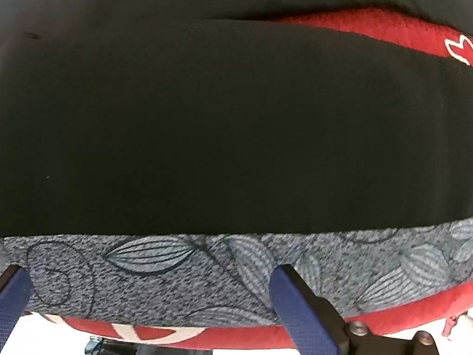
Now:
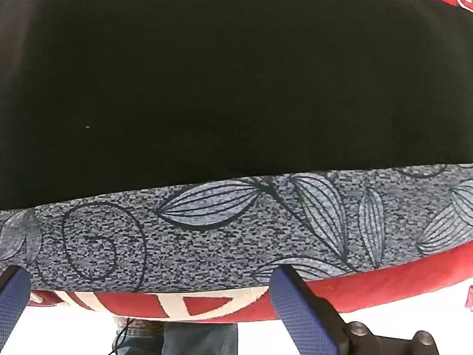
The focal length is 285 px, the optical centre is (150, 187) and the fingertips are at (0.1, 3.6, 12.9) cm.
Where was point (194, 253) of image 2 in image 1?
[135, 294]
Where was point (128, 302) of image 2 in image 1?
[86, 325]
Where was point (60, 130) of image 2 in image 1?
[26, 174]
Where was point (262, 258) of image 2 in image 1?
[195, 304]
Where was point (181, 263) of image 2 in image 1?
[123, 300]
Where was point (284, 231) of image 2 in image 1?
[216, 284]
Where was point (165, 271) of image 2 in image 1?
[110, 306]
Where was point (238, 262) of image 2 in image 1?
[173, 306]
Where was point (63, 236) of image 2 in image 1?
[27, 265]
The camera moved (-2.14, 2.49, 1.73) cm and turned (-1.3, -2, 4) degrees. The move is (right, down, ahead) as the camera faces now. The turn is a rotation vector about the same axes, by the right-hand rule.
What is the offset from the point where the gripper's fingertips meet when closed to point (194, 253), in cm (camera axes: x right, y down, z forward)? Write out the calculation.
In image 1: (135, 294)
Lens distortion: small
Corrected for the turn = (135, 294) rotated by (1.3, 2, -4) degrees = (152, 287)
Shift in x = 152 - 194 = -42 px
Pixels from centre = 152 - 150 = 2 px
Depth = (focal length * move right - pixels from centre * move ahead) / shift = (285 * (-2.14) - 2 * 1.73) / (-42) = (-609.9 - 3.46) / (-42) = -613.36 / (-42) = 14.6 cm
Right of the camera = (x - centre x) * depth / focal length = (194 - 150) * 14.6 / 285 = 2.3 cm
Down from the camera = (y - centre y) * depth / focal length = (253 - 187) * 14.6 / 285 = 3.4 cm
Offset = (right, down, depth) - fingertips = (2.3, 3.4, 14.6) - (0.1, 3.6, 12.9) = (2.2, -0.2, 1.7) cm
Between the fingers? no
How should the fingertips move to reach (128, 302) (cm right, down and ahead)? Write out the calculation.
In image 1: (86, 325)
Lens distortion: too large to triangulate
Estimated depth ~ 19.2 cm
Right of the camera ~ -1.6 cm
Down from the camera ~ 8.3 cm
Offset = (right, down, depth) - fingertips = (-1.6, 8.3, 19.2) - (0.1, 3.6, 12.9) = (-1.7, 4.7, 6.3) cm
Between the fingers? no
